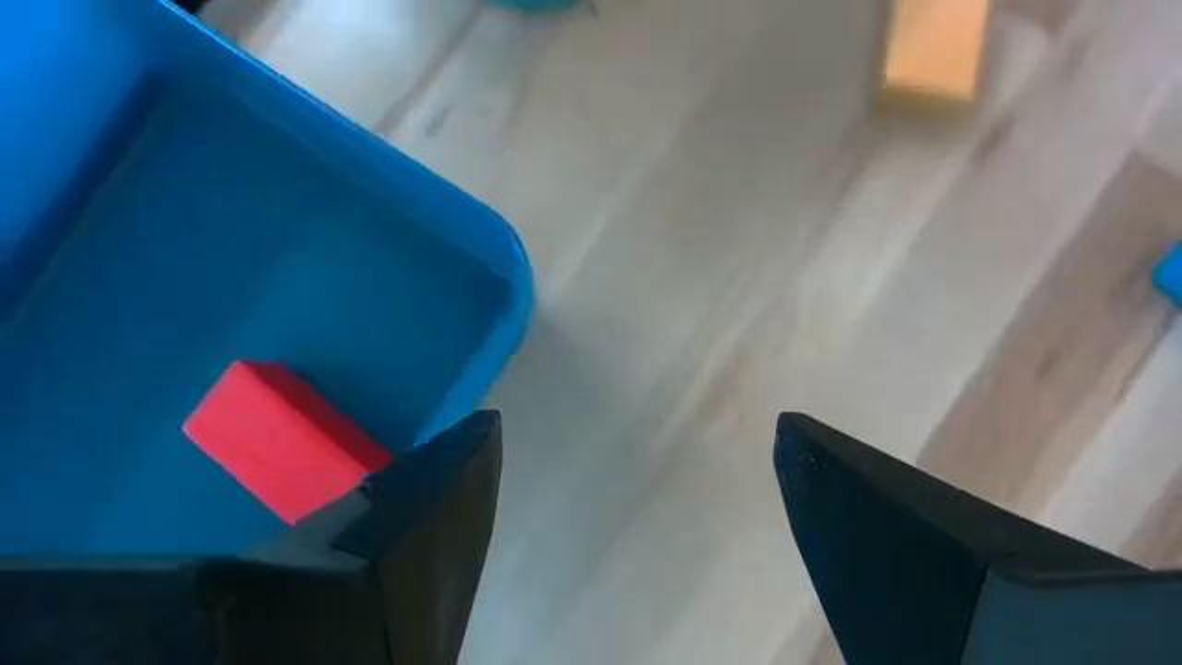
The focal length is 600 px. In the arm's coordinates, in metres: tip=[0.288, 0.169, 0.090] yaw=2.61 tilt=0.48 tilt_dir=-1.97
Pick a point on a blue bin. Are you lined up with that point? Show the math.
Blue bin: pixel (228, 231)
Spot straight below the gripper: (646, 428)
Error right in the picture ≈ -0.157 m
Error up in the picture ≈ 0.074 m
Picture right, in the arm's axes = (cos(yaw), sin(yaw)) = (cos(2.61), sin(2.61)) = (-0.862, 0.507)
Picture up, in the arm's axes = (-sin(yaw), cos(yaw)) = (-0.507, -0.862)
Move = error right × picture right + error up × picture up = -0.157 × (-0.862, 0.507) + 0.074 × (-0.507, -0.862) = (0.098, -0.143) m
Target = tip + move = (0.288, 0.169) + (0.098, -0.143) = (0.386, 0.026) m
Distance to move = √(0.098² + (-0.143)²) = 0.173 m
Lined up (within 0.02 m)? 0.173 ≥ 0.02, so no
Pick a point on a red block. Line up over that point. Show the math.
Red block: pixel (265, 425)
Spot straight below the gripper: (646, 428)
Error right in the picture ≈ -0.119 m
Error up in the picture ≈ 0.002 m
Picture right, in the arm's axes = (cos(yaw), sin(yaw)) = (cos(2.61), sin(2.61)) = (-0.862, 0.507)
Picture up, in the arm's axes = (-sin(yaw), cos(yaw)) = (-0.507, -0.862)
Move = error right × picture right + error up × picture up = -0.119 × (-0.862, 0.507) + 0.002 × (-0.507, -0.862) = (0.102, -0.062) m
Target = tip + move = (0.288, 0.169) + (0.102, -0.062) = (0.390, 0.107) m
Distance to move = √(0.102² + (-0.062)²) = 0.119 m
Lined up to begin with (within 0.02 m)? 0.119 ≥ 0.02, so no
